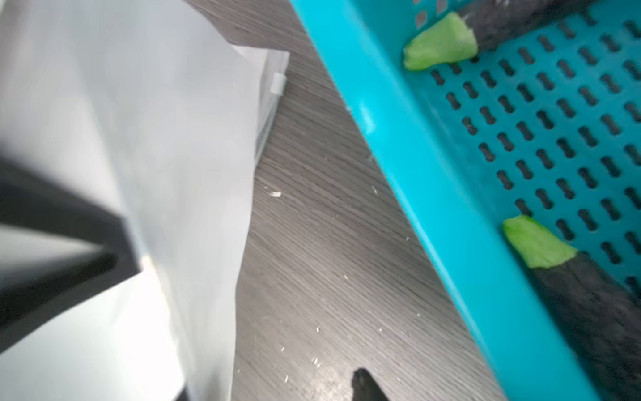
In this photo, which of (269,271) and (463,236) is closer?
(463,236)

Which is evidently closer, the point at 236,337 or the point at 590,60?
the point at 590,60

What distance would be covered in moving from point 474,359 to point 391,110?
0.445ft

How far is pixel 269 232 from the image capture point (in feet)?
0.627

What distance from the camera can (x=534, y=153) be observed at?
15.6 cm

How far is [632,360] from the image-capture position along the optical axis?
0.116 metres

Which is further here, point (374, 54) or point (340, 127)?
point (340, 127)

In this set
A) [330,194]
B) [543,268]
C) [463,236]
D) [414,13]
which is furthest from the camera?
[330,194]

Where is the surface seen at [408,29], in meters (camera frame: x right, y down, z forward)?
(0.043, -0.079, 0.159)

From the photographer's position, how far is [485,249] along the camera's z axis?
0.066 meters

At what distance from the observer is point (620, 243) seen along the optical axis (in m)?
0.144

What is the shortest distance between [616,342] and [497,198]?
64 millimetres

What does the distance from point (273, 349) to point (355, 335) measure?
0.172ft

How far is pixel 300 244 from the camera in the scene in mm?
185

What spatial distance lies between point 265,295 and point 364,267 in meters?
0.065

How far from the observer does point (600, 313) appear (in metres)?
0.123

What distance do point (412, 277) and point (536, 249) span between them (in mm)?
55

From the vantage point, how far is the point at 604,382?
12.1cm

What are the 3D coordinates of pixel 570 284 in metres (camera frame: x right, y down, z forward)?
(0.097, 0.031, 0.128)

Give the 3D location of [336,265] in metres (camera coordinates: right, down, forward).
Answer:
(0.008, 0.036, 0.177)

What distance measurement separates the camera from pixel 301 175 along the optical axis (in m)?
0.189

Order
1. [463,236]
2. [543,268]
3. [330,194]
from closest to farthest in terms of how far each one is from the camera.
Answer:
[463,236] → [543,268] → [330,194]

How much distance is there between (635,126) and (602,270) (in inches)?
2.49
